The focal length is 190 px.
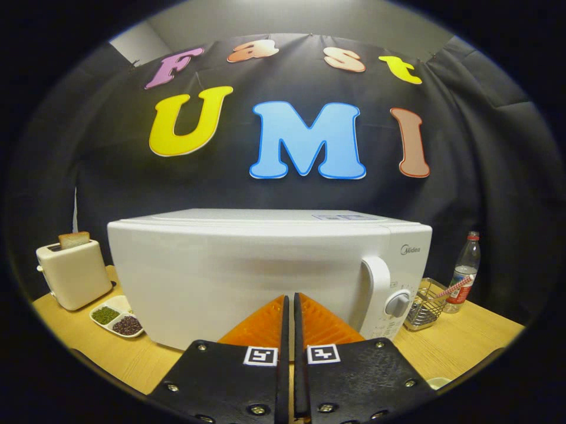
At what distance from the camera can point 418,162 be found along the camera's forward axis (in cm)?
51.0

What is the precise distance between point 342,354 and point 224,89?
765mm

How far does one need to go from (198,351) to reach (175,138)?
0.652 m

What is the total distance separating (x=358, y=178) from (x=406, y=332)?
466 millimetres

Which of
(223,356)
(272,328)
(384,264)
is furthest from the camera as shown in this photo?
(384,264)

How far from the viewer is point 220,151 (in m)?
0.524

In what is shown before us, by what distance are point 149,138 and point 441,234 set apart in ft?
3.555

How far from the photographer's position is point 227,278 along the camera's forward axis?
16.6cm

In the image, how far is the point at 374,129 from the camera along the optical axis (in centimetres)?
51.6

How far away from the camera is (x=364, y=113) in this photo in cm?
51.7

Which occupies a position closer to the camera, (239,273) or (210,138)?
(239,273)

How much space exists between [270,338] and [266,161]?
50.7 centimetres

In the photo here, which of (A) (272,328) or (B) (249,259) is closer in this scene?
(A) (272,328)

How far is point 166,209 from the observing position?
20.53 inches

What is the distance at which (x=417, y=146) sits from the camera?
0.510 m

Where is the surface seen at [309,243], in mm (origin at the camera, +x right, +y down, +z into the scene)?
(23, 32, 167)

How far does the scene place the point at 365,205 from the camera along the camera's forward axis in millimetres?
519

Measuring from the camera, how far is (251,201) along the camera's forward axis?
0.528 meters

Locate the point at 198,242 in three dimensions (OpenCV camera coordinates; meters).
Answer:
(-0.078, 0.032, 0.163)

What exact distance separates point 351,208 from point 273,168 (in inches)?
9.94

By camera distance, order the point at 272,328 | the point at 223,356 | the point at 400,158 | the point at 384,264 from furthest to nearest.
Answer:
the point at 400,158
the point at 384,264
the point at 272,328
the point at 223,356

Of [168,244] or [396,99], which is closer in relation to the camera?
[168,244]

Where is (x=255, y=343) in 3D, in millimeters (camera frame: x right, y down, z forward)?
(-15, 78, 77)
